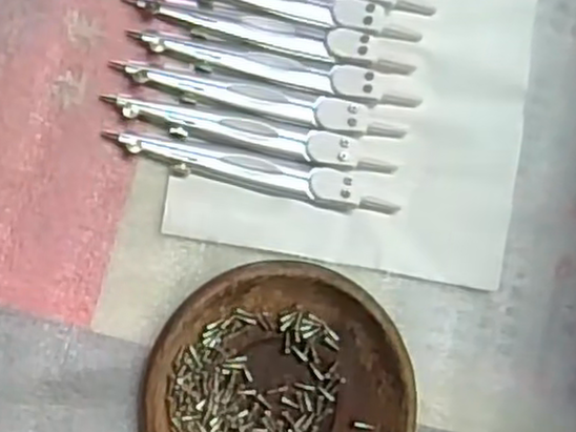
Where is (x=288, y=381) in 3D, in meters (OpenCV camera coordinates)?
(0.000, 0.070, 0.317)

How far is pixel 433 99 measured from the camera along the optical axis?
1.162ft

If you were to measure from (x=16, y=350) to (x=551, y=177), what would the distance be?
251 mm

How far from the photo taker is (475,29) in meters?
0.36

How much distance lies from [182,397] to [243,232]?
0.248 ft

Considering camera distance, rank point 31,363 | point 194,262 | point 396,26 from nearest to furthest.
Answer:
point 31,363 < point 194,262 < point 396,26

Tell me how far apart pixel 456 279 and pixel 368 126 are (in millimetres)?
78

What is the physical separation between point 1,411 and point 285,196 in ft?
0.49

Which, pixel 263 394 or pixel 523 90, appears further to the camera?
pixel 523 90

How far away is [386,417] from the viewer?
32.0cm

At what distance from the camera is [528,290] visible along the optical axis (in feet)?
1.18

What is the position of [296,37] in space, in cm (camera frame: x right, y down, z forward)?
(0.3, -7.9, 34.2)

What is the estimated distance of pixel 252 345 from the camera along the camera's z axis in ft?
1.03

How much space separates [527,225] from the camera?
0.36 metres

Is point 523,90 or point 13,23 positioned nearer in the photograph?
point 13,23

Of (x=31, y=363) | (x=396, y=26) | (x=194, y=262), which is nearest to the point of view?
(x=31, y=363)

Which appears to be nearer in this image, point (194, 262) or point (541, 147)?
point (194, 262)

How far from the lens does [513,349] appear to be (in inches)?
13.93

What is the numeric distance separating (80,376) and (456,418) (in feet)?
0.55

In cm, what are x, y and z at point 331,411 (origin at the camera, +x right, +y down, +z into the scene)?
(1.8, 8.3, 32.0)

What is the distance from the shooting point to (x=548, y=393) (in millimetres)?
357

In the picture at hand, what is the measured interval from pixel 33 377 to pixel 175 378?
5.8cm

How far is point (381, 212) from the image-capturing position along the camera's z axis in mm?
344
